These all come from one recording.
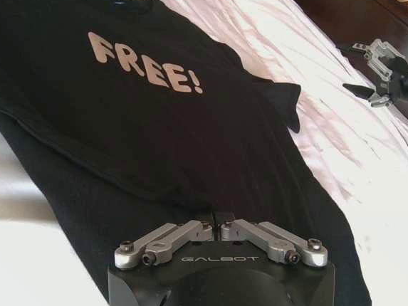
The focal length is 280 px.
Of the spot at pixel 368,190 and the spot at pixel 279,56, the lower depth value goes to the spot at pixel 368,190.
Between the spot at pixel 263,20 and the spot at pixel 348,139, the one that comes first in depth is the spot at pixel 348,139.
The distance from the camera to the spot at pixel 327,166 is six hundred four millimetres.
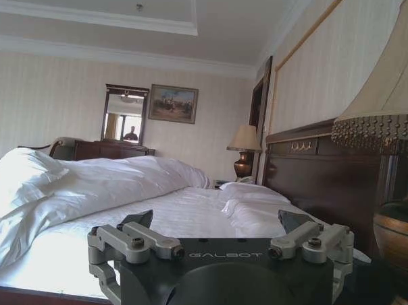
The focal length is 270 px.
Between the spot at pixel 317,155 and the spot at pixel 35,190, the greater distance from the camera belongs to the spot at pixel 317,155.
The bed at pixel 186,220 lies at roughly one thousand three hundred fifty-six millimetres from the camera.
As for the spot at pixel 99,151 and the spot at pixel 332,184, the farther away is the spot at pixel 99,151.
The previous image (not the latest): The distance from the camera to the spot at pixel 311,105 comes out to seven hundred forty-eight millimetres.
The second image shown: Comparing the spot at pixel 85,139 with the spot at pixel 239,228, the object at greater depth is the spot at pixel 85,139.
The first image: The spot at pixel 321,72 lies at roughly eight hundred twenty-five millimetres from the camera.
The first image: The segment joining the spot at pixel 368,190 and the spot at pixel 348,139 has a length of one hundred forty-eight millimetres.
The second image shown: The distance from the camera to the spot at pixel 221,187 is two thousand five hundred fifty-one millimetres.
